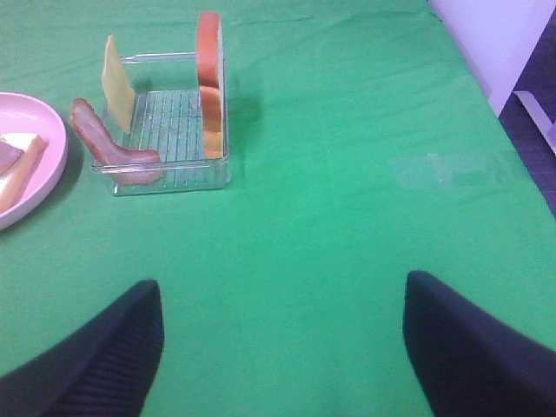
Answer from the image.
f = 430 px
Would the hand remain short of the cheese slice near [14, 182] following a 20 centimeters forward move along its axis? Yes.
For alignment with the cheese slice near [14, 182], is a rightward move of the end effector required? No.
